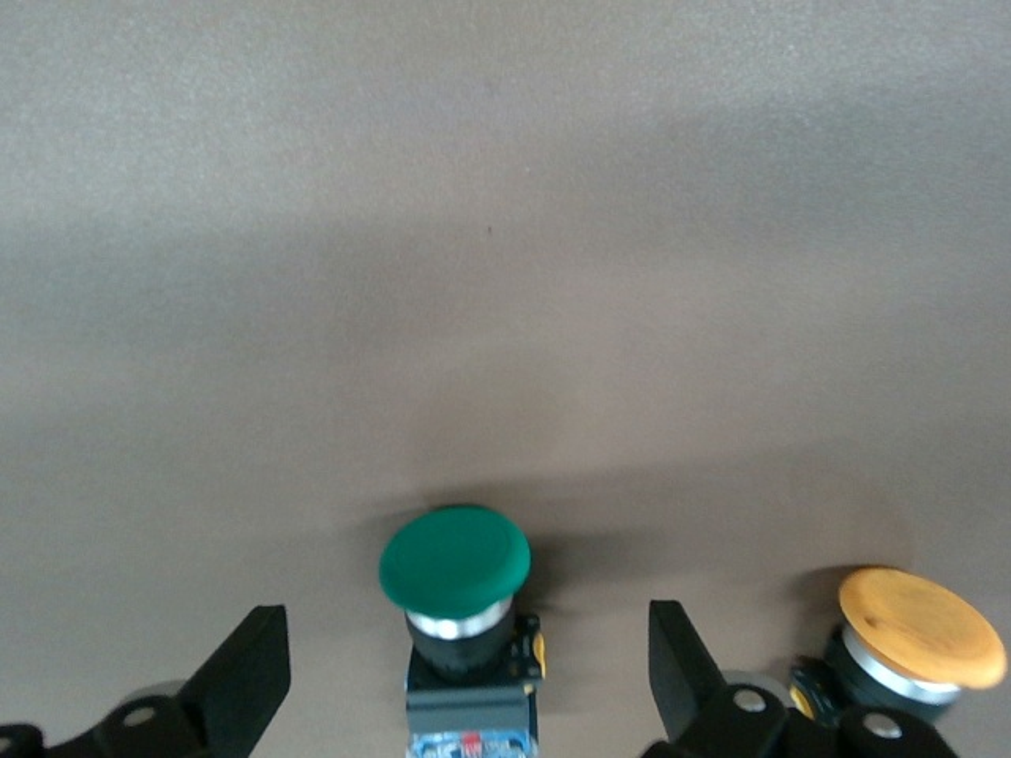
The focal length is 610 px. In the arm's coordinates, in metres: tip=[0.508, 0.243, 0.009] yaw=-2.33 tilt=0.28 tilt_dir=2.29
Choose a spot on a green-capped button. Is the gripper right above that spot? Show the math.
Green-capped button: at (455, 570)
Going straight down, the gripper lands at: (472, 617)
Gap right in the picture ~ -0.004 m
Gap up in the picture ~ 0.018 m
Picture right, in the arm's axes = (cos(yaw), sin(yaw)) = (cos(-2.33), sin(-2.33)) = (-0.688, -0.725)
Picture up, in the arm's axes = (-sin(yaw), cos(yaw)) = (0.725, -0.688)
Move = gap right * picture right + gap up * picture up = -0.004 * (-0.688, -0.725) + 0.018 * (0.725, -0.688) = (0.016, -0.009) m
Goal = tip + move = (0.508, 0.243) + (0.016, -0.009) = (0.524, 0.234) m
Length of the move = sqrt(0.016**2 + (-0.009)**2) = 0.018 m
Lined up (within 0.02 m)? 0.018 < 0.02, so yes
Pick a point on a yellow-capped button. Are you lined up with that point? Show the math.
Yellow-capped button: at (917, 632)
Going straight down, the gripper lands at: (472, 617)
Gap right in the picture ~ 0.117 m
Gap up in the picture ~ -0.002 m
Picture right, in the arm's axes = (cos(yaw), sin(yaw)) = (cos(-2.33), sin(-2.33)) = (-0.688, -0.725)
Picture up, in the arm's axes = (-sin(yaw), cos(yaw)) = (0.725, -0.688)
Move = gap right * picture right + gap up * picture up = 0.117 * (-0.688, -0.725) + (-0.002) * (0.725, -0.688) = (-0.082, -0.083) m
Goal = tip + move = (0.508, 0.243) + (-0.082, -0.083) = (0.426, 0.160) m
Length of the move = sqrt((-0.082)**2 + (-0.083)**2) = 0.117 m
Lined up (within 0.02 m)? 0.117 >= 0.02, so no
